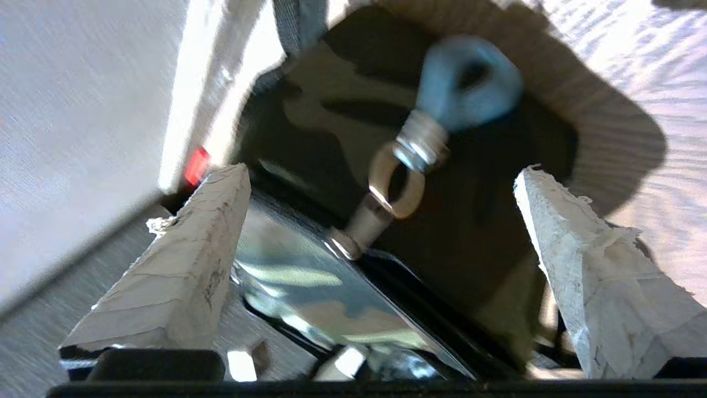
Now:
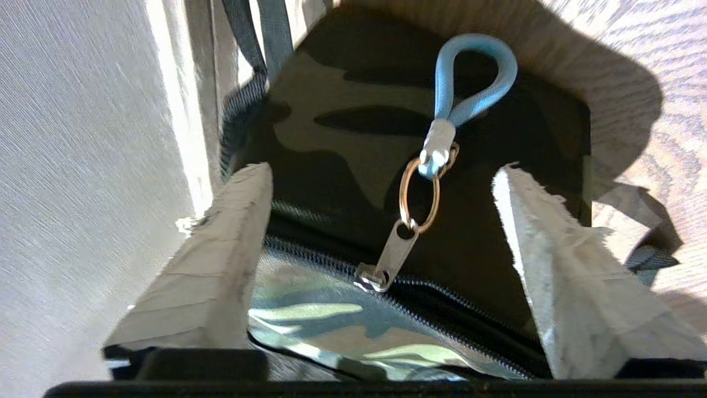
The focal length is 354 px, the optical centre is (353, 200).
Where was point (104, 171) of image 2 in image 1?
[102, 72]
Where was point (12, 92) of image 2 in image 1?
out of view
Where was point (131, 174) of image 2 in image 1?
[124, 81]
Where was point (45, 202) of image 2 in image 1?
[39, 86]
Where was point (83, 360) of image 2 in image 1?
[16, 239]
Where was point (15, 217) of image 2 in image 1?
[9, 93]
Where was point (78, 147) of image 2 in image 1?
[88, 45]
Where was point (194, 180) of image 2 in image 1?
[177, 101]
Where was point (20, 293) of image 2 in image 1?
out of view
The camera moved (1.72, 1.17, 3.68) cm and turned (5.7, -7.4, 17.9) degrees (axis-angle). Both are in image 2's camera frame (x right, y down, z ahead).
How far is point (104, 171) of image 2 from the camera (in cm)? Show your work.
Match in image 1: (102, 72)
Lens distortion: small
With the camera's turn undone = (102, 72) rotated by (-5.7, 7.4, -17.9) degrees = (150, 186)
Disparity in x = 150 - 104 = 46 px
Pixels from centre = 150 - 353 = -203 px
Depth = (focal length * move right - pixels from centre * move ahead) / disparity = (354 * 1.72 - (-203) * 3.68) / 46 = (608.88 - (-747.04)) / 46 = 1355.92 / 46 = 29.5 cm
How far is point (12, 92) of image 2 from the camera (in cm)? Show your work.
Match in image 1: out of view, so can't triangulate
Depth ≈ 19.4 cm
